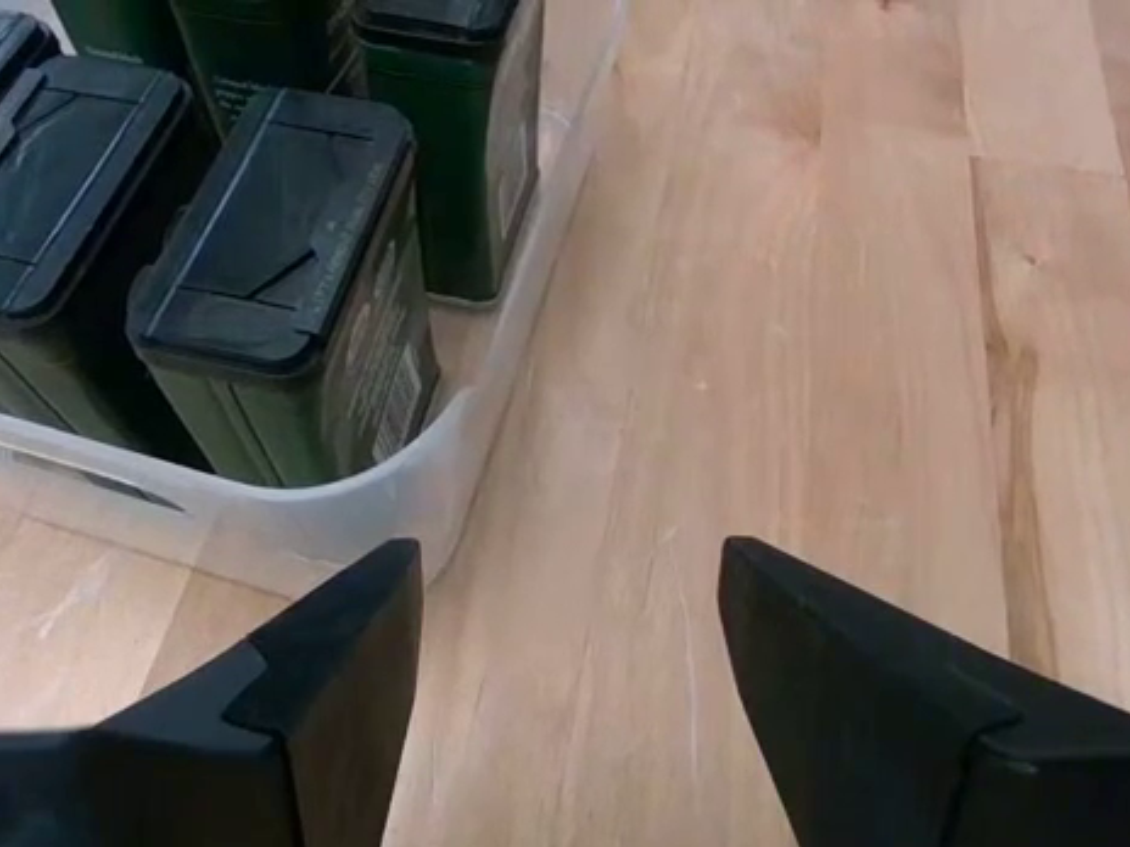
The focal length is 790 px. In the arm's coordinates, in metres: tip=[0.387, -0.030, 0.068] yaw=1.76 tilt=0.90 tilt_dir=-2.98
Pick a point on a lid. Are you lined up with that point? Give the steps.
Lid: pixel (237, 295)
Going straight down, the gripper lands at: (530, 708)
Gap right in the picture ~ -0.048 m
Gap up in the picture ~ 0.038 m
Picture right, in the arm's axes = (cos(yaw), sin(yaw)) = (cos(1.76), sin(1.76)) = (-0.188, 0.982)
Picture up, in the arm's axes = (-sin(yaw), cos(yaw)) = (-0.982, -0.188)
Move = gap right * picture right + gap up * picture up = -0.048 * (-0.188, 0.982) + 0.038 * (-0.982, -0.188) = (-0.028, -0.054) m
Goal = tip + move = (0.387, -0.030) + (-0.028, -0.054) = (0.359, -0.084) m
Distance to move = sqrt((-0.028)**2 + (-0.054)**2) = 0.061 m
Lined up (within 0.02 m)? 0.061 >= 0.02, so no
